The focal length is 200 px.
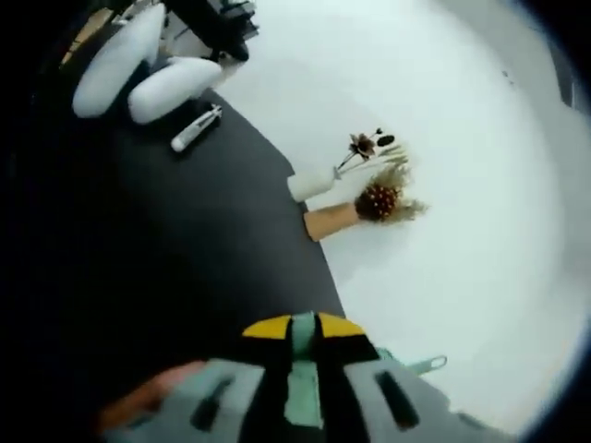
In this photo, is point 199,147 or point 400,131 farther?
point 400,131

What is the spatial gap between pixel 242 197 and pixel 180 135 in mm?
116

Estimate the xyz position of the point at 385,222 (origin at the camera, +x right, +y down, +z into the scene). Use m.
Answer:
(0.279, -0.002, 0.628)

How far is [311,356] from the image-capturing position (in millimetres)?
89

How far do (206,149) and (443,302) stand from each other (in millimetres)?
871

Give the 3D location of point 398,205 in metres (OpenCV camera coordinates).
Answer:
(0.285, -0.055, 0.539)

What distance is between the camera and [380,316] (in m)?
0.637

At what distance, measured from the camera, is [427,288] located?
0.600 m

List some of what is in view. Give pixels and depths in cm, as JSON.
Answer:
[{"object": "white vase", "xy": [311, 185], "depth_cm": 49.7}, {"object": "black tabletop", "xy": [185, 248], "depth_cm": 11.4}, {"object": "tan vase", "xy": [331, 221], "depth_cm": 51.3}, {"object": "white wall", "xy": [443, 138], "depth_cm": 56.5}]

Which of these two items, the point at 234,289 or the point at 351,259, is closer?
the point at 234,289

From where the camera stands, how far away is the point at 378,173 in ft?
1.750

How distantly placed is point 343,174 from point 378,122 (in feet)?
0.831

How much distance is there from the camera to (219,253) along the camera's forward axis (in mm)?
151

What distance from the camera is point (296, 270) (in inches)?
12.91

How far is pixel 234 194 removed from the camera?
210mm

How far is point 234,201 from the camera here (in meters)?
0.204

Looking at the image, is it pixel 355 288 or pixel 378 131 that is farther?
pixel 355 288

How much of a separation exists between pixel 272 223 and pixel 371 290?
511 millimetres
